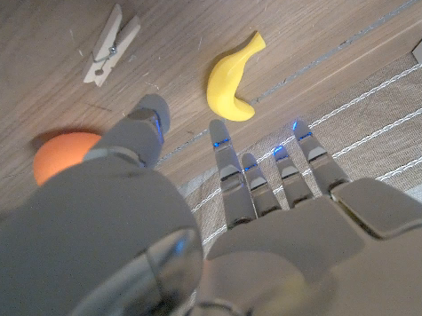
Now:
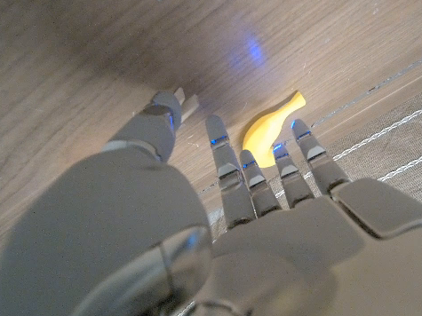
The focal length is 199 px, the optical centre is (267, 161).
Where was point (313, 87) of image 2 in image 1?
[274, 29]
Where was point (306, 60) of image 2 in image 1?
out of view
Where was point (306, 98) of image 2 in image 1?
[268, 42]
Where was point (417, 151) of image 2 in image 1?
[392, 115]
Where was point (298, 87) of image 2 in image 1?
[257, 27]
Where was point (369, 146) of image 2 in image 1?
[347, 111]
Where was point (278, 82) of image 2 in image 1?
[232, 16]
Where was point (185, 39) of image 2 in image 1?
out of view
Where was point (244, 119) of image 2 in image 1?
[204, 60]
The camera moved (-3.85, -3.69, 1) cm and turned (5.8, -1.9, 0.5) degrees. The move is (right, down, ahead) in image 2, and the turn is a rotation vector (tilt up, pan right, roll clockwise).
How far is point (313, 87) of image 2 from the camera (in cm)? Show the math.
Same point in image 1: (274, 29)
Lens distortion: small, but non-square pixels can throw off triangulation
Depth ≈ 23.4 cm
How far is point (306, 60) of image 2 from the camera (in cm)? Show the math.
Same point in image 1: out of view, so can't triangulate
Depth ≈ 18.3 cm
